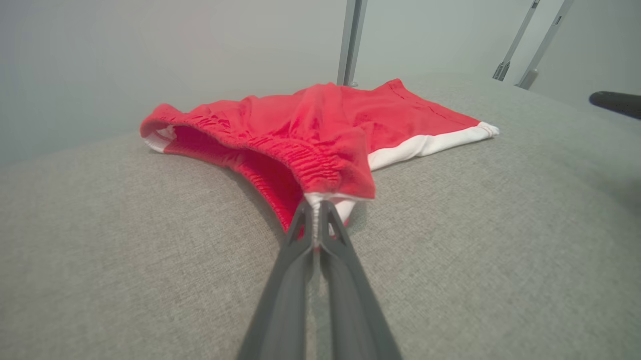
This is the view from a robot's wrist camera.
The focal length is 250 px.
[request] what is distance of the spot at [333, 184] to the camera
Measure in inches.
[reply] 4.4
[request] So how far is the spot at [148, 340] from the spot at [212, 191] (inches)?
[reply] 3.5
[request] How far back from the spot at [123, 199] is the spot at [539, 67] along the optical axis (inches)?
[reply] 32.6
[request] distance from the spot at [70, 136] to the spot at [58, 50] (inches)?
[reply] 5.4
